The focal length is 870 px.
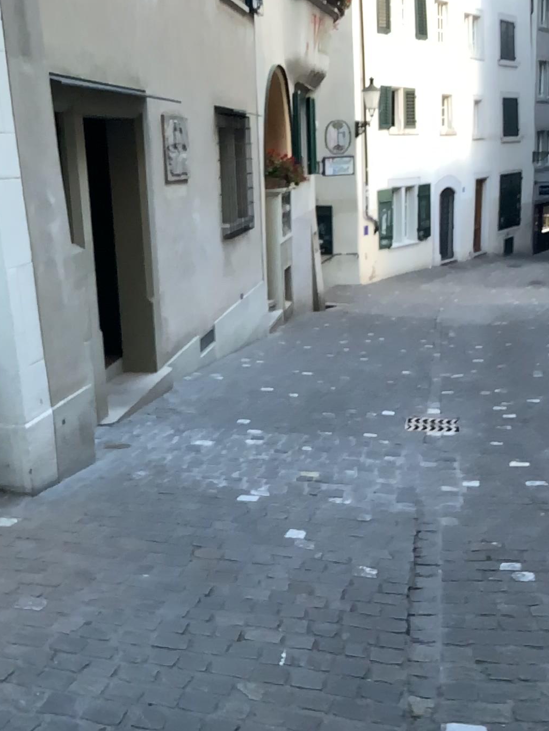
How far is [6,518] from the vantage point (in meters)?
3.75

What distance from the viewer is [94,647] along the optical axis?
8.60 feet

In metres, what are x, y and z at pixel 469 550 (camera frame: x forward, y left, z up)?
(3.53, -0.78, -0.74)

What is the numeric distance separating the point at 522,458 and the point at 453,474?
0.52 meters

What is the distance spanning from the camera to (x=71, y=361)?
186 inches

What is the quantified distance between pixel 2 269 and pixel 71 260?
2.98ft

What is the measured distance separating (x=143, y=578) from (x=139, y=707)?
2.74 ft

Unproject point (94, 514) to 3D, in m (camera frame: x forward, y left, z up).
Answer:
(3.83, 0.79, -0.65)

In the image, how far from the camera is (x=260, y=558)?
134 inches

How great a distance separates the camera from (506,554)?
3.48m

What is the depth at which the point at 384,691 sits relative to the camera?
8.06 feet

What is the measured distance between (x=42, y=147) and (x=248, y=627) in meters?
2.59

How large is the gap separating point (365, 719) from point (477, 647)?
1.85ft

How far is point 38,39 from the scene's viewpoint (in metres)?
4.37

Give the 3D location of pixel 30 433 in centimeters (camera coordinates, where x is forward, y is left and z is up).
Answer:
(407, 114, -32)

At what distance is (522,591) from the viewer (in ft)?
10.3

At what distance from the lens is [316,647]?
8.86 ft
